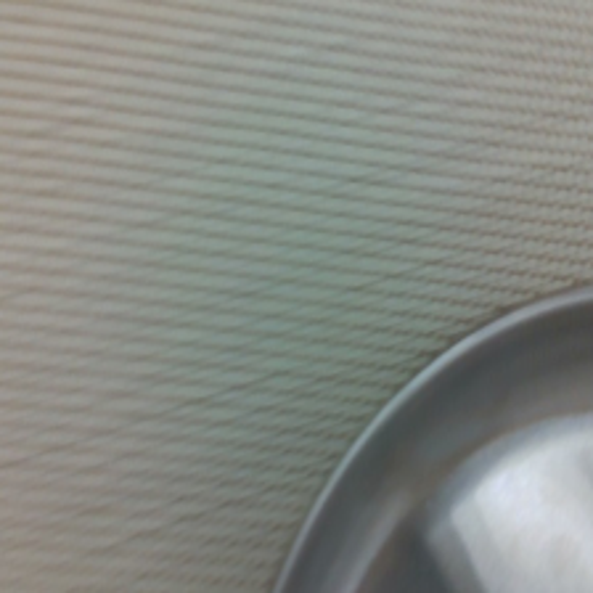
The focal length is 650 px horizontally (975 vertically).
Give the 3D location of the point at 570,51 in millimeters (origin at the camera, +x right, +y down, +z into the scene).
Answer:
(55, -34, 136)

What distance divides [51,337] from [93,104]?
0.101 feet

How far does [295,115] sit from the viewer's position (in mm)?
130

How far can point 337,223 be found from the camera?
130 mm

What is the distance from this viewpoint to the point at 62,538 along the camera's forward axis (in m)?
0.121

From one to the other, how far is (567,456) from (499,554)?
0.019 metres

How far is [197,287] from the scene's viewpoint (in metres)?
0.126

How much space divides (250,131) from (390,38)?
0.103ft

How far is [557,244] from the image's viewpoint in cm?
13.3

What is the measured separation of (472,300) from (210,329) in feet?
0.172

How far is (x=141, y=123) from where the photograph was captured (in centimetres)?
12.7

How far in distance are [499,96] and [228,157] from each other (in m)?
0.056

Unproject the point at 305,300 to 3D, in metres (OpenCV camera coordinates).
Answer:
(0.000, 0.000, 0.128)

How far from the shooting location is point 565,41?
0.448ft

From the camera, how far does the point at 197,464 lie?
0.125m

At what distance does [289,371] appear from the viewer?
0.418 ft

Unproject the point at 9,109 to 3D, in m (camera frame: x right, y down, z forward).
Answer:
(-0.056, -0.024, 0.124)
